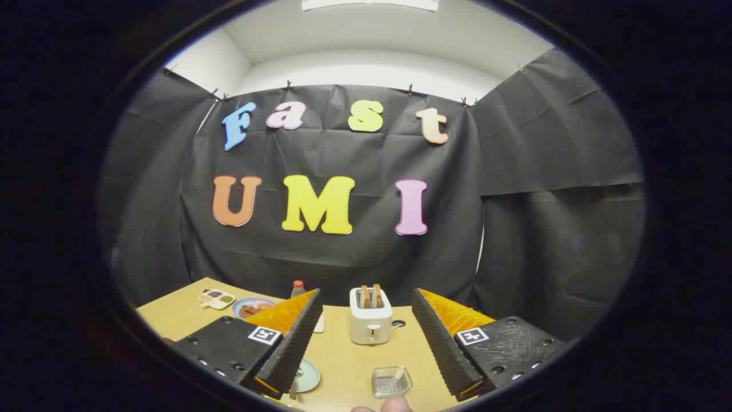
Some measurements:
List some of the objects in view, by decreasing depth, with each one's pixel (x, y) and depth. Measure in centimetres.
purple letter I: [411, 222]; 88.6 cm
yellow letter M: [332, 202]; 87.2 cm
blue letter F: [235, 123]; 80.1 cm
orange letter U: [223, 184]; 78.2 cm
white toaster: [369, 326]; 41.4 cm

